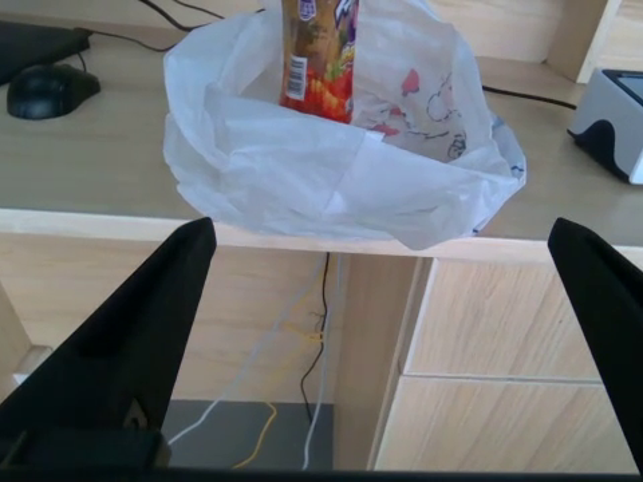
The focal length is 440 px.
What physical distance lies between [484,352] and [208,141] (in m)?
0.277

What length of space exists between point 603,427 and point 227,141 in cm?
45.9

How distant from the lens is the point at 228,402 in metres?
1.082

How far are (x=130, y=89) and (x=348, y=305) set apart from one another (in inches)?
20.04

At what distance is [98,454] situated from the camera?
6.1 cm

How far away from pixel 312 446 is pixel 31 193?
2.958 feet

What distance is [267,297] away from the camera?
2.913 ft

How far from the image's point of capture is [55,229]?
273 mm

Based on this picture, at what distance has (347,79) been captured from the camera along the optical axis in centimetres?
35.7

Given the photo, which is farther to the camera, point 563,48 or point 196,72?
point 563,48

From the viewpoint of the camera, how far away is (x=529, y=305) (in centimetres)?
32.1

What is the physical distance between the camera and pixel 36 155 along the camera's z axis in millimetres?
321

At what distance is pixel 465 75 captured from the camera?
37.2 cm

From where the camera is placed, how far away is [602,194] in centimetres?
34.4

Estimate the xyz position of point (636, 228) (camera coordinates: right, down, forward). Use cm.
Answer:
(24.3, -1.0, 31.2)

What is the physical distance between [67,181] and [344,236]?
0.186 metres

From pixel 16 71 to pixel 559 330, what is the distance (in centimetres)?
55.1

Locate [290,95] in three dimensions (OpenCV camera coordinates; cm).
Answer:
(-2.5, -12.4, 37.3)

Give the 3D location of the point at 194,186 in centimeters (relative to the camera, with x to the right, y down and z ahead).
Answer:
(-7.4, -3.2, 26.3)

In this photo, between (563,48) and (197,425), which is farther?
(197,425)

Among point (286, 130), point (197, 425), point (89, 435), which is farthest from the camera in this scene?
point (197, 425)

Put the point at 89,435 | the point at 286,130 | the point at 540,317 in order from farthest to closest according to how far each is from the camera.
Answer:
the point at 540,317 → the point at 286,130 → the point at 89,435

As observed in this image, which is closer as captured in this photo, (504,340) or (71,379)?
(71,379)
